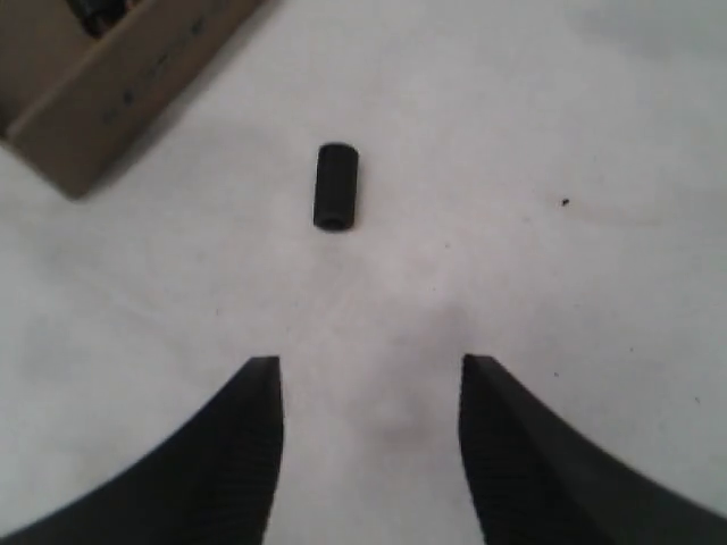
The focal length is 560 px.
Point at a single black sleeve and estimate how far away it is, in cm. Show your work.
Position in the image: (336, 187)
Edge pixels: (332, 232), (339, 144)
Span in the image = √((339 - 332)² + (232 - 144)²) = 88 px
Actual span ≈ 3.9 cm
Depth = focal length × actual span / span in the image = 560 × 3.9 / 88 = 24.8 cm
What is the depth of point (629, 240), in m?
0.248
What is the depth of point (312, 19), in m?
0.280
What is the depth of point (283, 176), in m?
0.253
